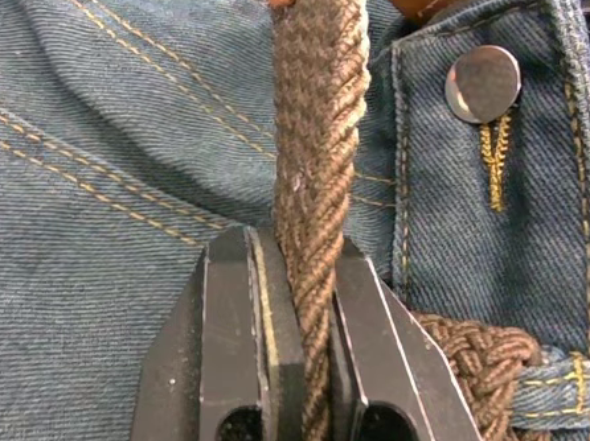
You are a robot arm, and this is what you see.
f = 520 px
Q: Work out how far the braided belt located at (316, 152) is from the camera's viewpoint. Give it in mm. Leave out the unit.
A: 69
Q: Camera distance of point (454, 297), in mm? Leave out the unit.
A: 108
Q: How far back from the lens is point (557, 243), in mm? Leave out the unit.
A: 102
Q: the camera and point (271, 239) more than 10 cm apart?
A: No
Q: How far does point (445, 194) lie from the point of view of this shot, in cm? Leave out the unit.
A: 11.3
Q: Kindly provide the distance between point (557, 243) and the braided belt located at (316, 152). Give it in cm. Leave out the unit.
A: 5.8
